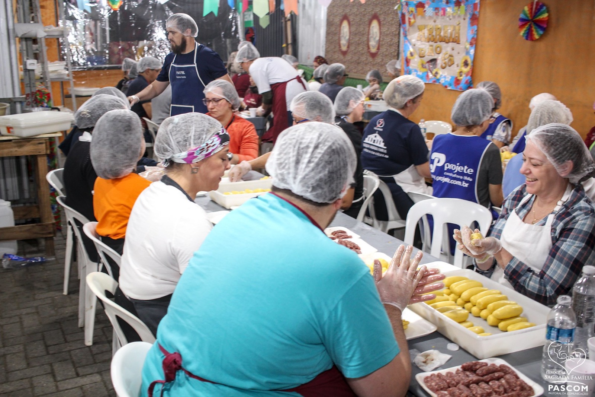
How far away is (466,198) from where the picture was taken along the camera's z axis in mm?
3971

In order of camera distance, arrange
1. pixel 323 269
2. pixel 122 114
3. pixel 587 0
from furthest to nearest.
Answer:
pixel 587 0 → pixel 122 114 → pixel 323 269

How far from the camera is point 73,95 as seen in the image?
8656 millimetres

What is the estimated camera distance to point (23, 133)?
5012 millimetres

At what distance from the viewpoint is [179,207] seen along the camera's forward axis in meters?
2.17

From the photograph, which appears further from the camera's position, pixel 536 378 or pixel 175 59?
pixel 175 59

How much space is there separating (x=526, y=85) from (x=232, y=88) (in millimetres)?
4145

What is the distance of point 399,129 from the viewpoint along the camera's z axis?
4.36 m

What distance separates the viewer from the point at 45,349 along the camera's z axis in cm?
368

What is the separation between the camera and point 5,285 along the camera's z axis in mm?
4652

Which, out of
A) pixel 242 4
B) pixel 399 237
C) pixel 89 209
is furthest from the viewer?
pixel 242 4

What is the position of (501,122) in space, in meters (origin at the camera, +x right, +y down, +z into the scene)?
(2.25, -0.84, 5.80)

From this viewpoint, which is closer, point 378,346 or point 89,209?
point 378,346

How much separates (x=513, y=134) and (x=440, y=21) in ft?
7.08

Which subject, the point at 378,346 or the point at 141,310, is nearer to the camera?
the point at 378,346

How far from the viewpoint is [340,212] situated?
12.0ft

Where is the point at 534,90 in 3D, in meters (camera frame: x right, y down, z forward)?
(2.99, -1.36, 6.66)

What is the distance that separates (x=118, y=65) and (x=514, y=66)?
8.30 metres

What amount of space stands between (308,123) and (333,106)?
2.96 meters

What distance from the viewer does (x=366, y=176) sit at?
4344 mm

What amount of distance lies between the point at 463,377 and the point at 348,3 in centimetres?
1033

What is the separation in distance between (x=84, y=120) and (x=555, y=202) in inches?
125

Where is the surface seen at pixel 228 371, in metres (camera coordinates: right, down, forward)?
(-0.19, 0.47, 1.43)
